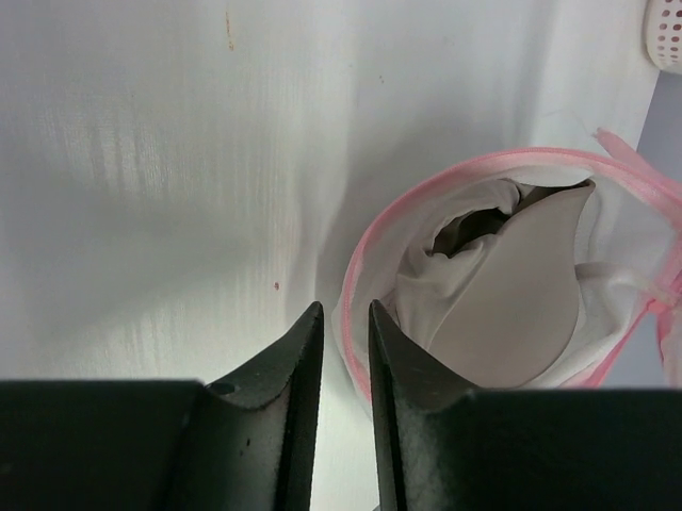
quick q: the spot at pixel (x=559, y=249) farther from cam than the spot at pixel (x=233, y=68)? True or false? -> True.
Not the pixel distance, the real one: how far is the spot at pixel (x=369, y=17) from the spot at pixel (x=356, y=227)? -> 3.6 in.
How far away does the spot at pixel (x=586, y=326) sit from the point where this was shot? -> 8.2 in.
